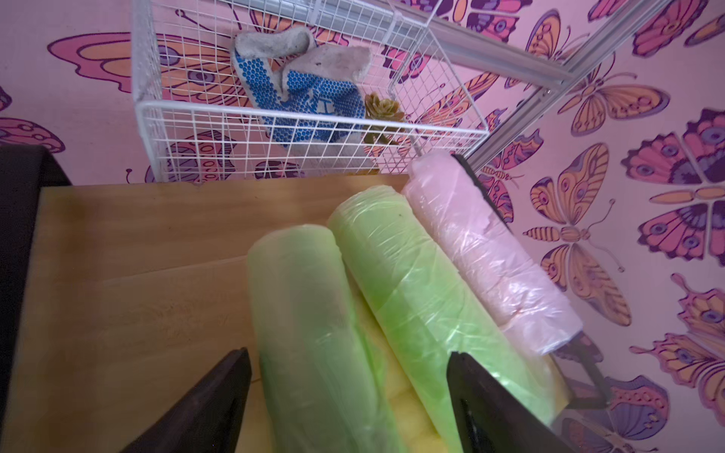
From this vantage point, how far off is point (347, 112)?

25.6 cm

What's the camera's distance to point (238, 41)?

20.9 cm

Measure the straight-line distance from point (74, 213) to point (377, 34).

28.9 cm

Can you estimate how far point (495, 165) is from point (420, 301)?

66.6 cm

